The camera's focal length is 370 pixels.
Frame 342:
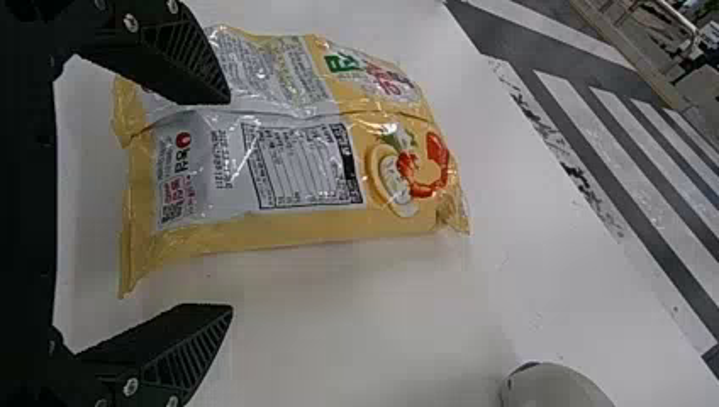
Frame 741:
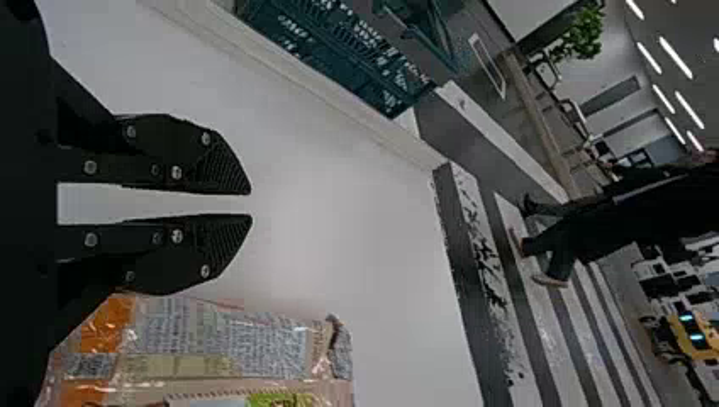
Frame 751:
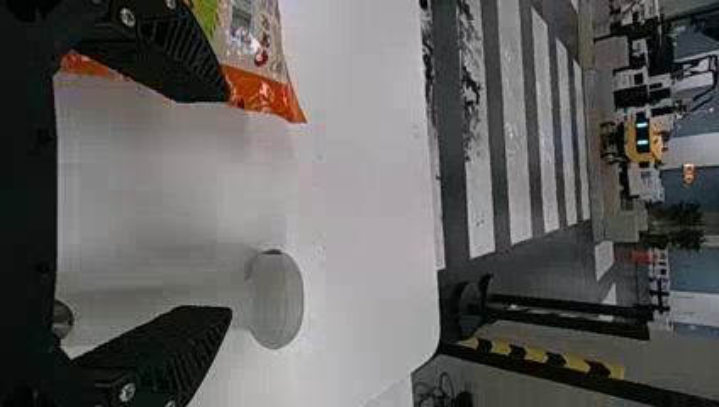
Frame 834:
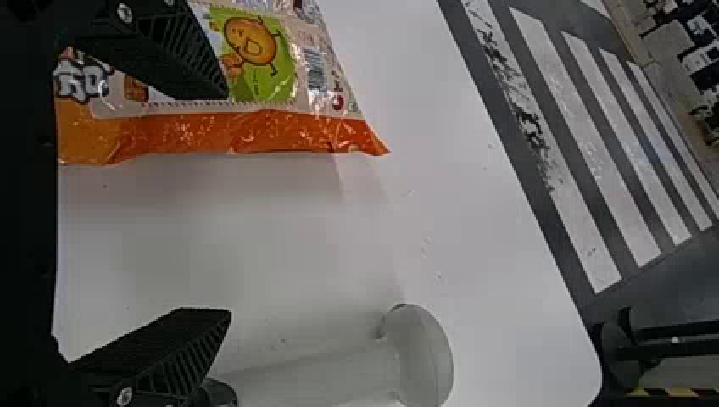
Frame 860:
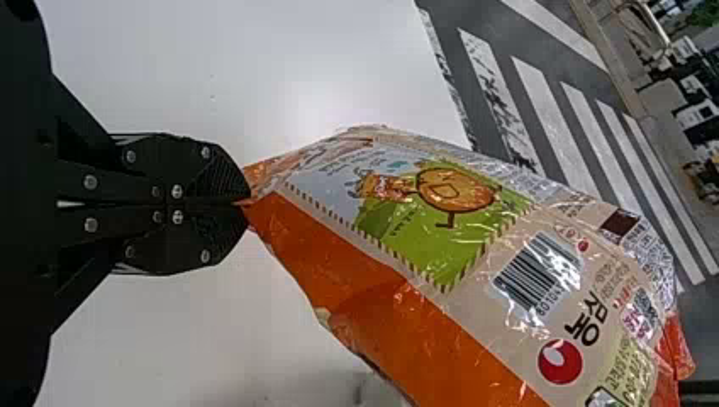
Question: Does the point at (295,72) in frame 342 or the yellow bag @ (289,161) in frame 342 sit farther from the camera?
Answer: point at (295,72) in frame 342

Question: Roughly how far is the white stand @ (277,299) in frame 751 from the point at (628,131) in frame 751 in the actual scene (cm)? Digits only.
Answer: 693.4

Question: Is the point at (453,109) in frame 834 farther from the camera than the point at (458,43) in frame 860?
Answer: No

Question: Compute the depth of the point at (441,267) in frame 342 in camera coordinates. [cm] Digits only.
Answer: 29.2

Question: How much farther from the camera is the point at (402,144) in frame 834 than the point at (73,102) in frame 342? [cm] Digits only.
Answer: 17.4

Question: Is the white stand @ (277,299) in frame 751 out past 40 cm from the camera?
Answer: No

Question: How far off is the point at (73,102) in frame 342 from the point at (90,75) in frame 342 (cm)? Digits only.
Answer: 2.8

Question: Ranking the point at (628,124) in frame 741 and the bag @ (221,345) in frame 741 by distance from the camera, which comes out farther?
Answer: point at (628,124) in frame 741

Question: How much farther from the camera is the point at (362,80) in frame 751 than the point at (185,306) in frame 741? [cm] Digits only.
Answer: 19.3

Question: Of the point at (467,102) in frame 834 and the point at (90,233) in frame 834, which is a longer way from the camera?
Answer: point at (467,102) in frame 834

